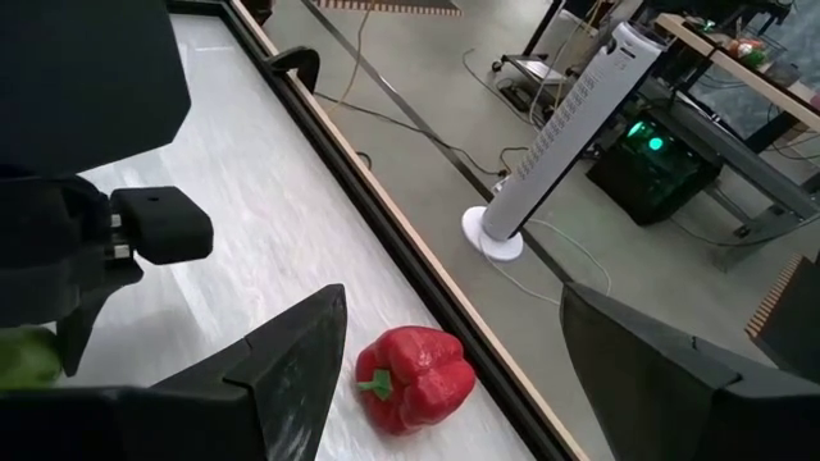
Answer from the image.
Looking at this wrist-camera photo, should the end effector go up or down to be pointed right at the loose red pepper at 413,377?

Down.

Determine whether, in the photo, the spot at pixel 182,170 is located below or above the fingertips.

Above.

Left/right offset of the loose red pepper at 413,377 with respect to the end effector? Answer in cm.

Left 1.3 cm.

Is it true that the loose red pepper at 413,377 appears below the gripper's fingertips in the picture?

Yes.

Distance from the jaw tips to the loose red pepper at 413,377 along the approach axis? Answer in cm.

12.9 cm.

